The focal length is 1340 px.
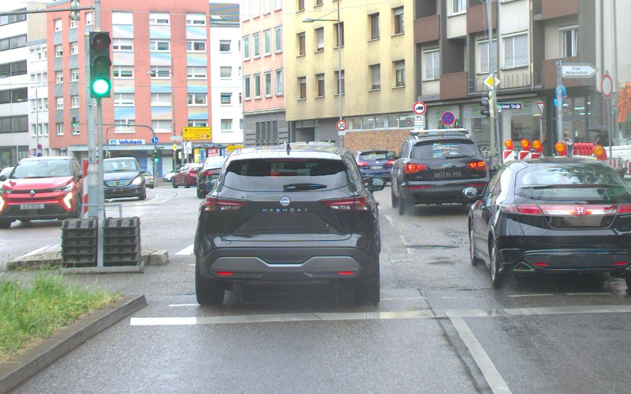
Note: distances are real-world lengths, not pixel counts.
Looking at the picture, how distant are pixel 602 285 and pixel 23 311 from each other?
6.25 metres

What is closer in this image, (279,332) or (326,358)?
(326,358)

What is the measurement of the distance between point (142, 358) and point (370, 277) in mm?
2971

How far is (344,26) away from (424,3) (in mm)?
11370

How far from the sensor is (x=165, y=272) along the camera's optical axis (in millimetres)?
17002

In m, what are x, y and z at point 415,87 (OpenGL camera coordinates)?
(5.18, 5.63, -69.35)

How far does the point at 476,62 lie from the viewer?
213 ft

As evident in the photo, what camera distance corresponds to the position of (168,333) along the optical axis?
11339mm

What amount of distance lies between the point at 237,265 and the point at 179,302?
1.57 meters

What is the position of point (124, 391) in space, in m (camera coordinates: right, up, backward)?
(-1.24, -1.25, -8.73)

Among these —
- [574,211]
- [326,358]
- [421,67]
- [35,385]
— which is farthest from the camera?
[421,67]

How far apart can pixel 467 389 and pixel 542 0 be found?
162ft

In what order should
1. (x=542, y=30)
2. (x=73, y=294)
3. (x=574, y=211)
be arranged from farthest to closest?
(x=542, y=30)
(x=574, y=211)
(x=73, y=294)

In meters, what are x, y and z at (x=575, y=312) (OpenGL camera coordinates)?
(2.77, -1.23, -14.32)

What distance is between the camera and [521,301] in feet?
45.6

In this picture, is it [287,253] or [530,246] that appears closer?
[287,253]

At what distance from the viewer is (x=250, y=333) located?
11.4 meters

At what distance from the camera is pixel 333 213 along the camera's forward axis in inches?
485

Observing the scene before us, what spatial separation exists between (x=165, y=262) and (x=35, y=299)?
245 inches

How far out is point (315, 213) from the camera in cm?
1233

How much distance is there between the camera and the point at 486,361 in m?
10.0

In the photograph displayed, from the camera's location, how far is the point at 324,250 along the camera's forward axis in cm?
1235
